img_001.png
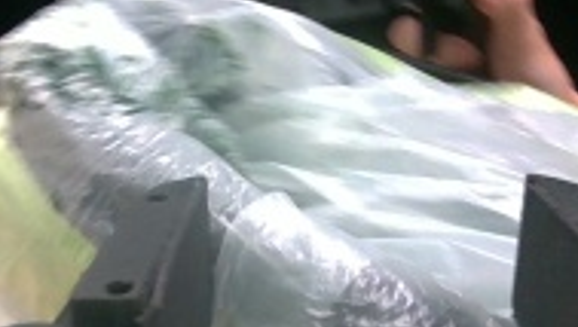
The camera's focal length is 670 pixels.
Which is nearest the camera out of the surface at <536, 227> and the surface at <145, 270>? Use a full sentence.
Comparing the surface at <536, 227> and the surface at <145, 270>, the smaller distance from the camera belongs to the surface at <145, 270>.
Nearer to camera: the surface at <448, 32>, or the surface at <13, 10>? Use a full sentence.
Comparing the surface at <448, 32> and the surface at <13, 10>, the smaller distance from the camera belongs to the surface at <448, 32>.
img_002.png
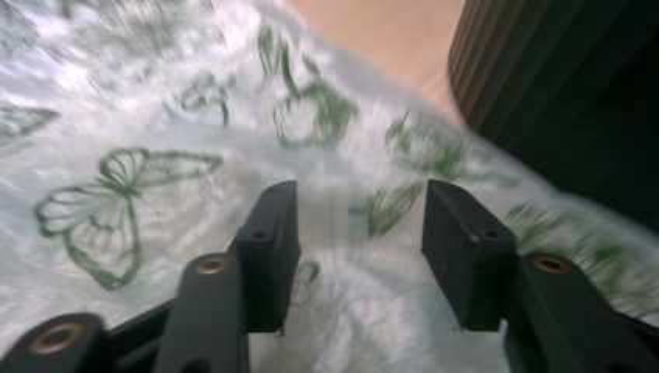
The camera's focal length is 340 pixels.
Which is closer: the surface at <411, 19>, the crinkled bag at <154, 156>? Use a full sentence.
Of the surface at <411, 19> and the crinkled bag at <154, 156>, the one in front from the camera's view is the crinkled bag at <154, 156>.
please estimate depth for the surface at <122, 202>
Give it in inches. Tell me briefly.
The depth of the surface at <122, 202> is 4.9 inches.
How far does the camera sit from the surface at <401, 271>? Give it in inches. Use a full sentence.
The surface at <401, 271> has a depth from the camera of 4.4 inches.
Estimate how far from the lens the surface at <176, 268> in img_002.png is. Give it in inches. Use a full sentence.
The depth of the surface at <176, 268> in img_002.png is 4.3 inches.
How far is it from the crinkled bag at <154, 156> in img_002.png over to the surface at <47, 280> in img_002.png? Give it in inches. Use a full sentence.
A string stretched from the crinkled bag at <154, 156> in img_002.png to the surface at <47, 280> in img_002.png would measure 2.1 inches.
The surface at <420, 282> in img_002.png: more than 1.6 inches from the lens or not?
Yes.
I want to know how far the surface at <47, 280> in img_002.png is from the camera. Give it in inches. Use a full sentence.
From where the picture was taken, the surface at <47, 280> in img_002.png is about 4.3 inches away.
